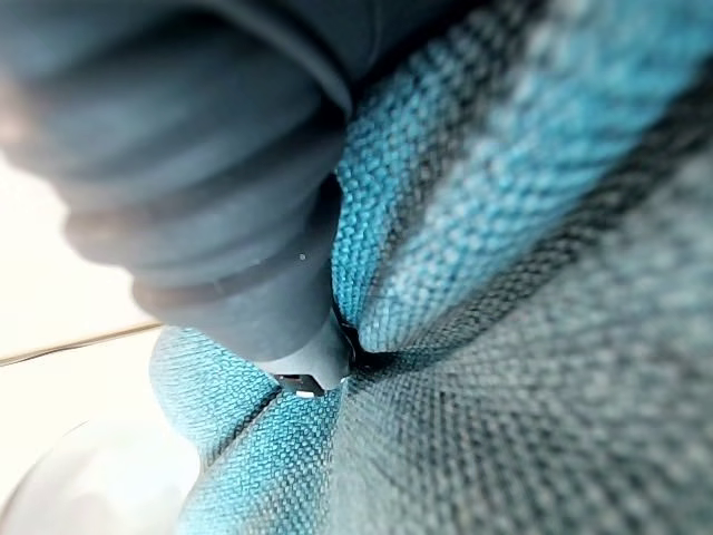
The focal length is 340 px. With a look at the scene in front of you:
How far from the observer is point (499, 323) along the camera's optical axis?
61mm

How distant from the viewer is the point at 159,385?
11.7 centimetres

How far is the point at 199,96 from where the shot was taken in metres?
0.044

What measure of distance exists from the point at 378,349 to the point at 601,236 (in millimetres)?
55

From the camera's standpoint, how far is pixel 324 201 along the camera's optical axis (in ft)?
0.232

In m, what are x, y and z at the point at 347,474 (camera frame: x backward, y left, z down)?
(-0.077, 0.000, 0.045)

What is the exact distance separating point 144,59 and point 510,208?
0.054m

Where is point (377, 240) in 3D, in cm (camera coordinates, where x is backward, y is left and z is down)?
(-7.4, -0.6, -0.9)

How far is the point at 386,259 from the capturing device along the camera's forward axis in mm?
73

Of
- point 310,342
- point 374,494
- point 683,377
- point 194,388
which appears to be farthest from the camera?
point 194,388

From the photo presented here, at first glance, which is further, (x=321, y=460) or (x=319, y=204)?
(x=321, y=460)

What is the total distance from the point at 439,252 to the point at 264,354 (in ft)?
0.161

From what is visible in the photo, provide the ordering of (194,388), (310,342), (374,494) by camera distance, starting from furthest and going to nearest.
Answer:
(194,388), (310,342), (374,494)

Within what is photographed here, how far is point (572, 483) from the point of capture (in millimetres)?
41

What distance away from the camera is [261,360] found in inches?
3.35

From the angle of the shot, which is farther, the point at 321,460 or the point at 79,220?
the point at 321,460

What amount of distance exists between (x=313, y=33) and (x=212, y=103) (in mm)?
18

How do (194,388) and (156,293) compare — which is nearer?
(156,293)

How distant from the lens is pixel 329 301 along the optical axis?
0.087m

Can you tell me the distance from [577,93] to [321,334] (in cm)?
7.1

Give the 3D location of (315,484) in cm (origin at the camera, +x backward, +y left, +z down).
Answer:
(-9.0, 0.9, 5.4)

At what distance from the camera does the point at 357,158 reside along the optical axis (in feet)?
0.232
